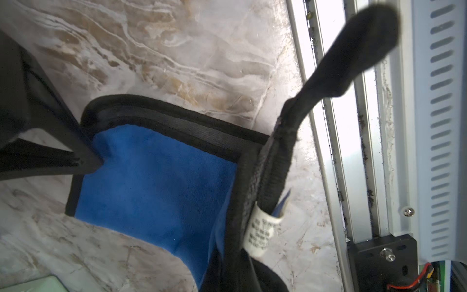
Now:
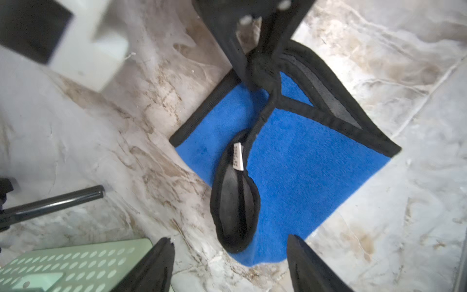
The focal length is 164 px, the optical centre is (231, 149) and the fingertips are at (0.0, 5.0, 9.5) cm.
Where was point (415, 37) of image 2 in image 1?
[223, 74]
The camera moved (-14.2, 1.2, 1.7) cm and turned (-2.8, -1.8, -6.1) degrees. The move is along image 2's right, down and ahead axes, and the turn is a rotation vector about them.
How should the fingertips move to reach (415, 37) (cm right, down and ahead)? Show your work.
Match in image 1: (223, 74)
Lens distortion: small
Without the rotation = (223, 74) rotated by (2.8, 1.8, 6.1) degrees = (237, 64)
Disparity in x = 237 - 415 = -178 px
Pixels from centre = 237 - 231 = 6 px
Depth = (focal length × move right - pixels from centre × move ahead) / disparity = (164 × (-14.2) - 6 × 1.7) / (-178) = (-2328.8 - 10.2) / (-178) = -2339 / (-178) = 13.1 cm
Right of the camera ≈ 14.8 cm
Down from the camera ≈ -8.5 cm
Offset = (right, down, depth) - fingertips = (14.8, -8.5, 13.1) - (0.0, 5.0, 9.5) = (14.8, -13.5, 3.6) cm
Between the fingers? no
